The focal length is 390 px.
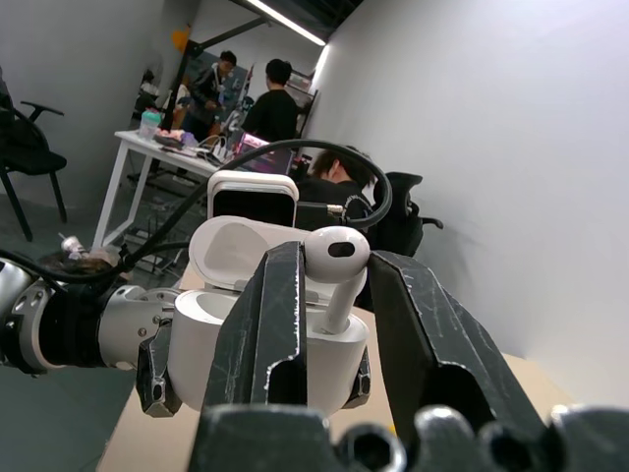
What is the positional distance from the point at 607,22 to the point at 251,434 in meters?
1.30

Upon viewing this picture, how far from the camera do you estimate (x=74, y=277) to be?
0.27m

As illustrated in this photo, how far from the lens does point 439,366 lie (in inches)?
2.37

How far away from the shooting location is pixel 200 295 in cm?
14.4

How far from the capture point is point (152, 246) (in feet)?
0.90

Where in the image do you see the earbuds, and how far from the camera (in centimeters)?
[336,258], 10.1 centimeters

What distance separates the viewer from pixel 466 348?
0.06 meters

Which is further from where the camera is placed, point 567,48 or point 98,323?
point 567,48

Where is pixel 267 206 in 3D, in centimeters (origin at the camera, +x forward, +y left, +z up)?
(19.6, 2.1, 1.4)

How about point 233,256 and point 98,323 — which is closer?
point 233,256

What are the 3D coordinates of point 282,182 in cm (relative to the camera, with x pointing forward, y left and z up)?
(19.7, 1.3, 2.6)

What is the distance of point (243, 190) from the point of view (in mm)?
190

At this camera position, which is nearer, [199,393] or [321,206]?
[199,393]

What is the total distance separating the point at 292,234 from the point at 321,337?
54 mm

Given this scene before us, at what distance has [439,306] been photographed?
70mm

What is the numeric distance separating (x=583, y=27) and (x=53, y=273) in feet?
4.33

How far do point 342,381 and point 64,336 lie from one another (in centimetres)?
22.9

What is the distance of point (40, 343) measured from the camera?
26.4 cm
